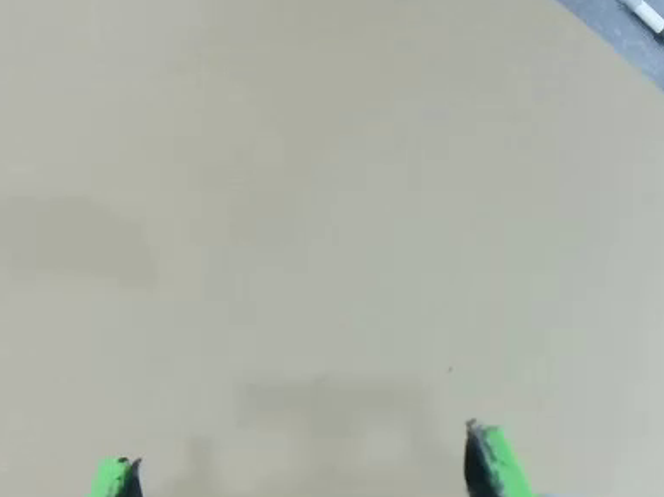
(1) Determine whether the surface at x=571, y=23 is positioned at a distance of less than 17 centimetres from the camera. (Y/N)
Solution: N
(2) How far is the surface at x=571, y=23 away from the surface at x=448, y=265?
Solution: 17.4 centimetres
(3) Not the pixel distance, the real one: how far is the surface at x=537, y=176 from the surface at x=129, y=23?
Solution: 22.0 centimetres
